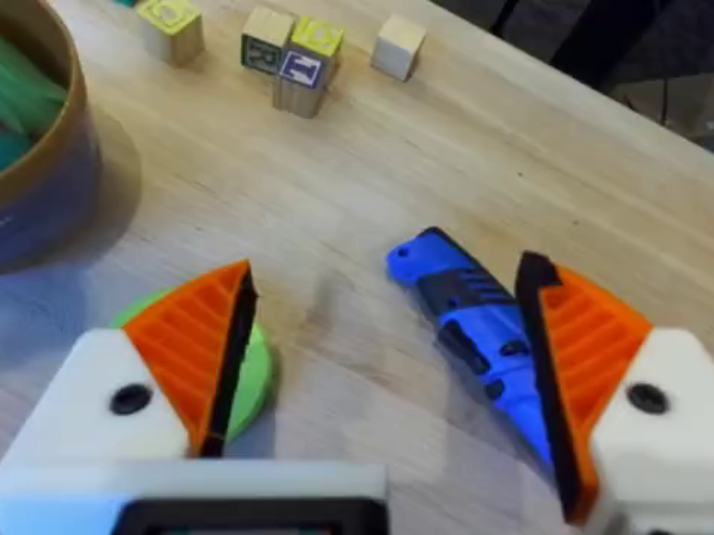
Say whether the point at column 275, row 455 is located less than 20 in from the camera that shot this. True or false? Answer: true
How far away does the point at column 365, row 382 sit from the point where this was shot? Answer: approx. 12.5 in
I want to know how far the point at column 142, row 63 is from the camera. Answer: approx. 15.5 in
how far the point at column 548, row 508 from the point at column 677, row 183 Answer: approx. 11.3 in
Along the optical axis, what's the offset from the point at column 548, row 508 to the point at column 677, row 183? Answer: approx. 5.1 in
